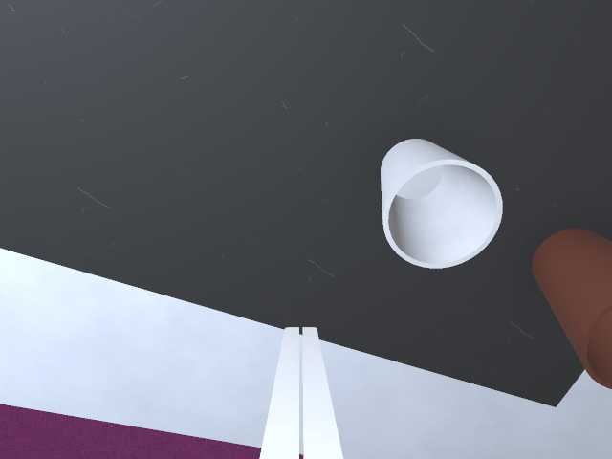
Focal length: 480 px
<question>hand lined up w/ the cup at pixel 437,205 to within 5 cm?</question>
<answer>No</answer>
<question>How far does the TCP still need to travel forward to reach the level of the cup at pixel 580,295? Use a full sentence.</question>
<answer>Measured along the approach axis, the fingertips are short of the cup at pixel 580,295 by 11.6 cm.</answer>
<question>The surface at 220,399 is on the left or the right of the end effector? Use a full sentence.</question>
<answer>Relative to the end effector, the surface at 220,399 falls on the left.</answer>
